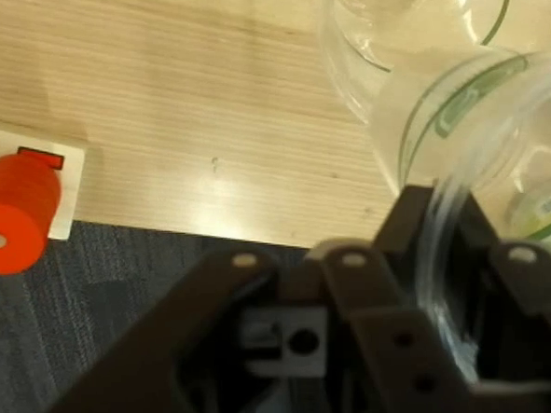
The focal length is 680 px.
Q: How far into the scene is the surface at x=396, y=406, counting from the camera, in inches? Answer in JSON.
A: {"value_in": 3.2}
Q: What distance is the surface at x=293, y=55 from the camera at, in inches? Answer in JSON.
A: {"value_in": 13.5}
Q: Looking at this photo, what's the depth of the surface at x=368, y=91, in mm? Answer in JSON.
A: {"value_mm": 352}
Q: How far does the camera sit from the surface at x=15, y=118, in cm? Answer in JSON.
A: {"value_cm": 34.9}
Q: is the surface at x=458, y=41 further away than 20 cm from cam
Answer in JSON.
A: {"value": true}
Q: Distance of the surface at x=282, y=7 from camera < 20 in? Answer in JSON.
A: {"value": true}
